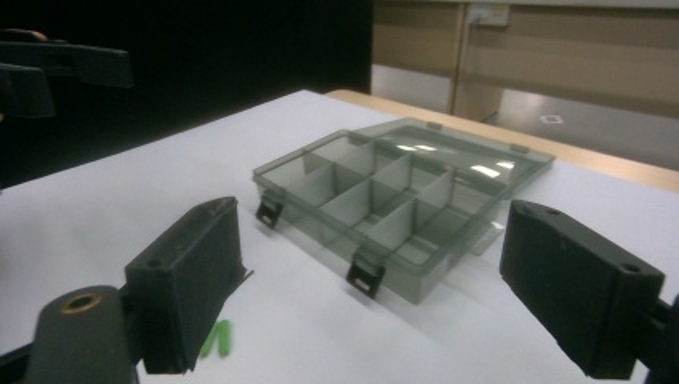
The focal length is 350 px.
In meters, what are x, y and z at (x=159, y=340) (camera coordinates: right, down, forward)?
(-0.033, 0.027, 0.064)

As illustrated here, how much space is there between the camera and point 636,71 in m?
0.963

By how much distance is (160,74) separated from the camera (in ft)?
2.149

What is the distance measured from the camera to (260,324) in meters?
0.239

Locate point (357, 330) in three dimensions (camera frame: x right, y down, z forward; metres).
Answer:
(0.013, 0.091, 0.230)

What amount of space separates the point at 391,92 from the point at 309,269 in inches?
90.25

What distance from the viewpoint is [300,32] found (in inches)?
35.36

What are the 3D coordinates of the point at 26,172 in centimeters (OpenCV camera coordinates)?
(-49.3, -3.4, 54.6)

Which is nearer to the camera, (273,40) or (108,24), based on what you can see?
(108,24)

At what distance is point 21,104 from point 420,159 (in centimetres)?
29.5

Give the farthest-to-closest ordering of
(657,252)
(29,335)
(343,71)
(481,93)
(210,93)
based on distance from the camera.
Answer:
(481,93)
(343,71)
(210,93)
(657,252)
(29,335)

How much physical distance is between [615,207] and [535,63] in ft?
3.366

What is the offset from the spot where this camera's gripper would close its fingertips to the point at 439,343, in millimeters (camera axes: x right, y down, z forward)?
(55, 87, 106)

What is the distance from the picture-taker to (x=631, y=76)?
975 mm

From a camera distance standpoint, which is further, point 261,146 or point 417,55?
point 417,55

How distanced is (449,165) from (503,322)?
146mm

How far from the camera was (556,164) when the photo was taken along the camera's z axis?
1.266 feet

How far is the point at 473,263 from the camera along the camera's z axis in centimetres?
27.3

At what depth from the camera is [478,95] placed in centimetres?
173.1

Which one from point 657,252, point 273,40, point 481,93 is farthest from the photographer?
point 481,93

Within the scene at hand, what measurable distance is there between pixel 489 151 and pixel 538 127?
168.1 cm

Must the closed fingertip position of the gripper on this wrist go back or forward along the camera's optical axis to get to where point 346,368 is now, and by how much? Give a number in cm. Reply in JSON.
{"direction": "forward", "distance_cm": 9.6}

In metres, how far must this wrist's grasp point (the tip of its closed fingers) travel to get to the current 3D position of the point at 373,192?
0.205

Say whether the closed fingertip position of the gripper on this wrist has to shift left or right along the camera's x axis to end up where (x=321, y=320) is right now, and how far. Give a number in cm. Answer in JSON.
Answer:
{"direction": "left", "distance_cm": 2.1}

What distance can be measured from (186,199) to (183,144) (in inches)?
5.81

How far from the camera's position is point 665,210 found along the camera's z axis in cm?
31.2

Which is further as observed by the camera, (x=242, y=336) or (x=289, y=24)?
(x=289, y=24)
